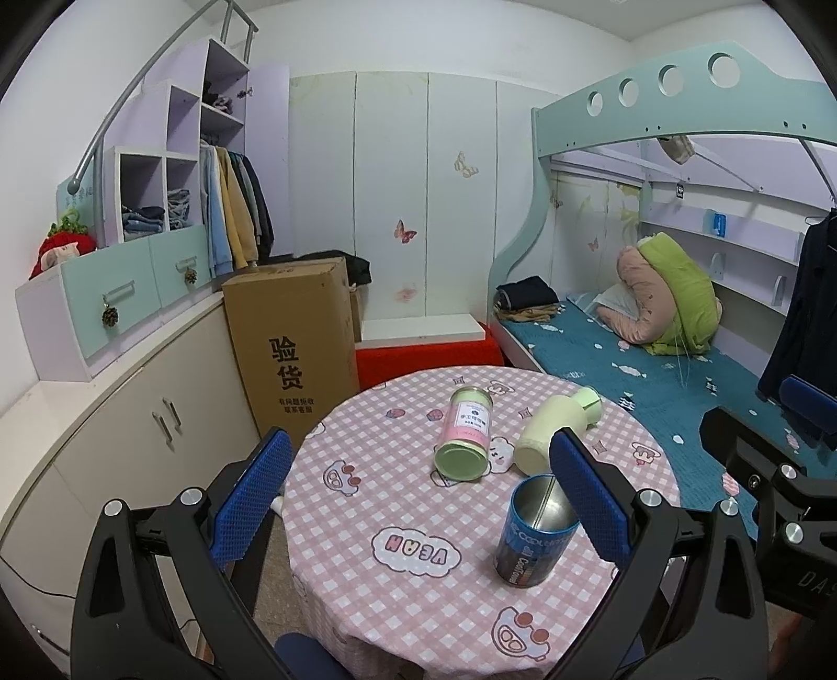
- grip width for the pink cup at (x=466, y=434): 64 mm
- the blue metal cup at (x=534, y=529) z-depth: 210 mm
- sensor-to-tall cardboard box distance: 1152 mm
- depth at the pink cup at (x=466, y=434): 394 mm
